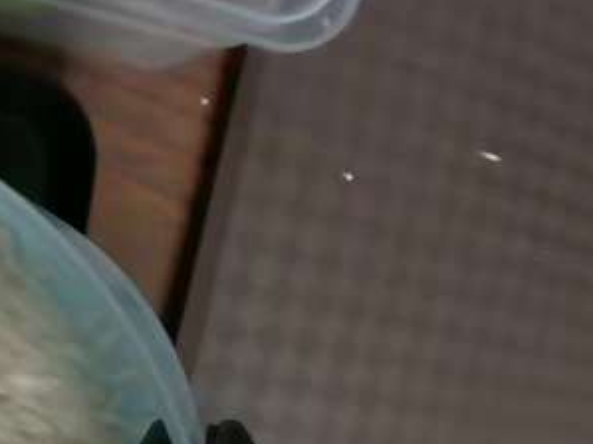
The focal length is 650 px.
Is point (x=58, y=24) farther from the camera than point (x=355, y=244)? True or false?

false

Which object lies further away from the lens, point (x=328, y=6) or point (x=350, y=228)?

point (x=350, y=228)

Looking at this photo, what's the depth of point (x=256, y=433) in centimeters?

26.2 centimetres

